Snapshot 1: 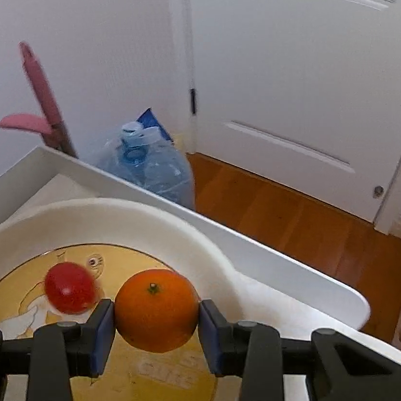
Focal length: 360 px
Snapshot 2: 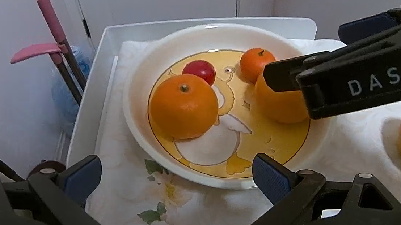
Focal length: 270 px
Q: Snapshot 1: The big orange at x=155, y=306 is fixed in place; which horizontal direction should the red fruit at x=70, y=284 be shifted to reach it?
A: Right
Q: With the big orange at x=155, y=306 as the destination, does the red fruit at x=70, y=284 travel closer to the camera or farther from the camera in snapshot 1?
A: Closer
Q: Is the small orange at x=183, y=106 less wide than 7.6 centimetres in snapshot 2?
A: Yes
